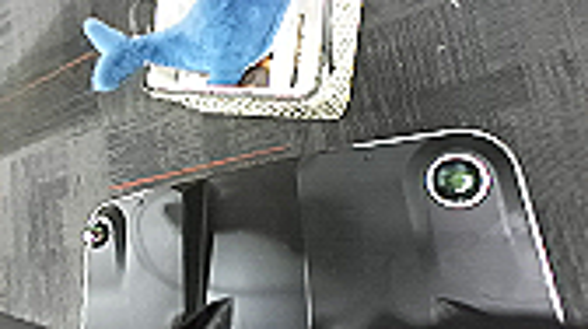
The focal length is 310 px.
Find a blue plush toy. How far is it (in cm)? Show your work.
Pixel: (218, 40)
Edge pixels: (97, 48), (271, 38)
Size in pixels = sqrt((271 - 97)^2 + (48 - 38)^2) = 174 px
True size ≈ 32.1 cm
Depth = focal length * true size / size in pixels = 310 * 32.1 / 174 = 57.2 cm
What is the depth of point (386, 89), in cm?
61.1
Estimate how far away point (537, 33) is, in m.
0.51
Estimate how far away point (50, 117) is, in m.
1.07
